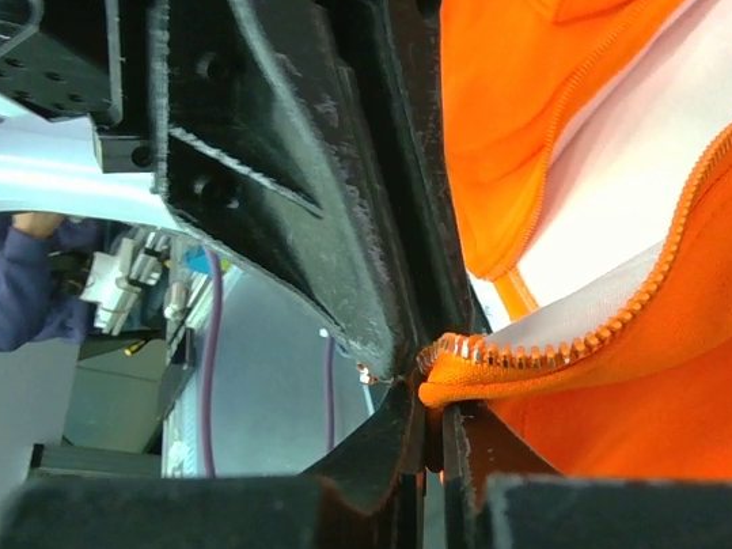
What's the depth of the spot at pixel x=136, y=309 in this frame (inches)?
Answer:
55.2 inches.
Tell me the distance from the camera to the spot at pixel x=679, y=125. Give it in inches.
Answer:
11.5 inches.
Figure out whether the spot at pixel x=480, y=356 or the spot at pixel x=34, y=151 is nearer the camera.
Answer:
The spot at pixel x=480, y=356.
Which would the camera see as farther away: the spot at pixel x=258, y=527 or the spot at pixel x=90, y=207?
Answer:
The spot at pixel x=90, y=207.
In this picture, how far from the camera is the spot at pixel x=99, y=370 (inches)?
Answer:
109.0 inches.
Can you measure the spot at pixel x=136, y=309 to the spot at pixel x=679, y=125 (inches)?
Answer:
51.6 inches.
